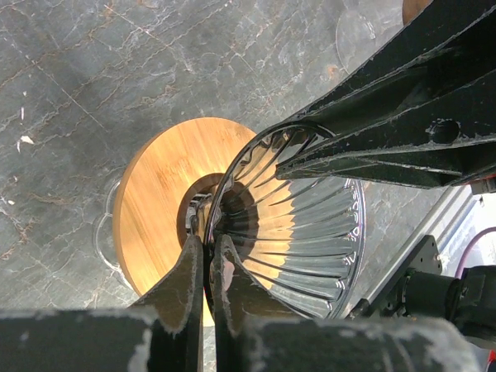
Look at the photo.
lateral correction for the round wooden collar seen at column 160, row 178: 26 mm left
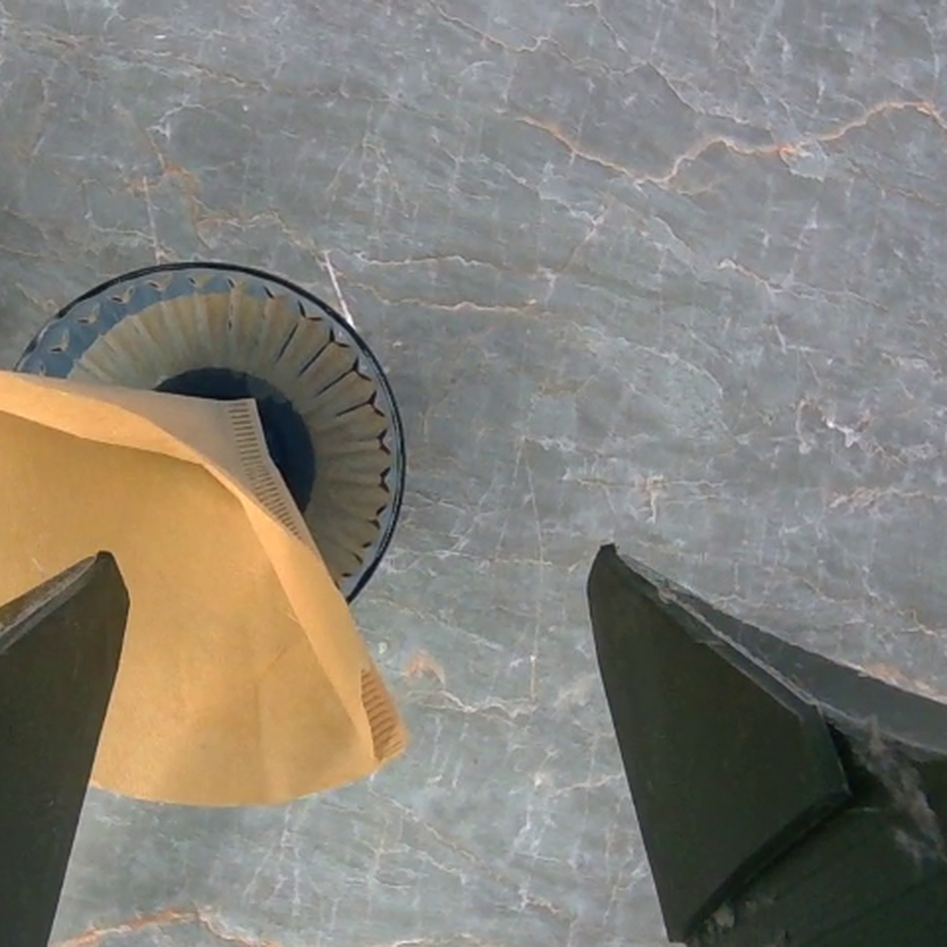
lateral correction for the dripper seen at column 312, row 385: 12 mm left
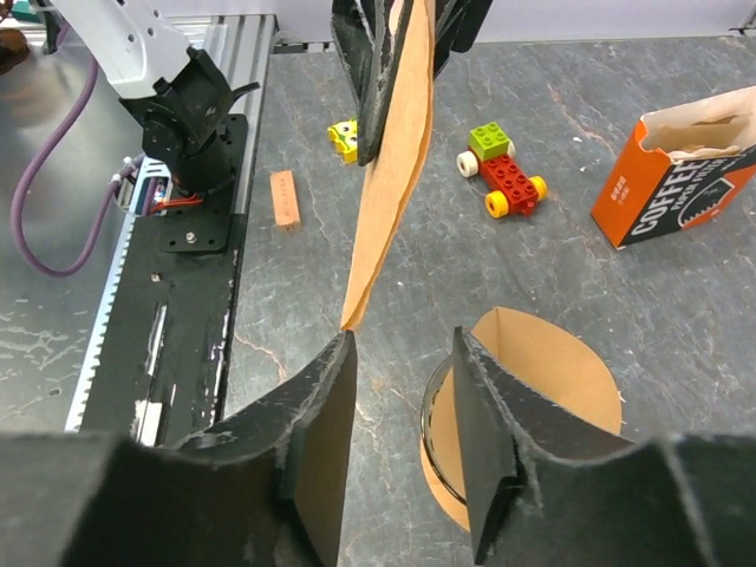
lateral correction for the open orange coffee filter box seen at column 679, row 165: 226 mm right
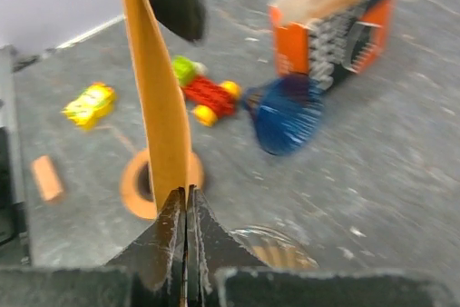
lateral correction for the orange box seen at column 339, row 11: 148 mm right
